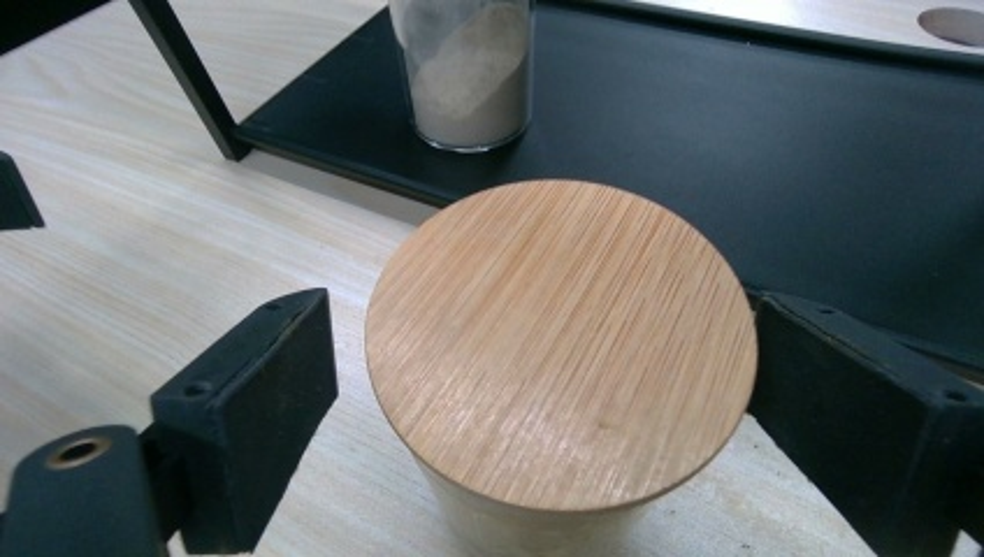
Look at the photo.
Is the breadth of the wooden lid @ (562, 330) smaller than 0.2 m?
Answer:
Yes
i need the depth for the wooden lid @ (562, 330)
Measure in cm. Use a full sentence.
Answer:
In this image, the depth of the wooden lid @ (562, 330) is roughly 8.8 cm.
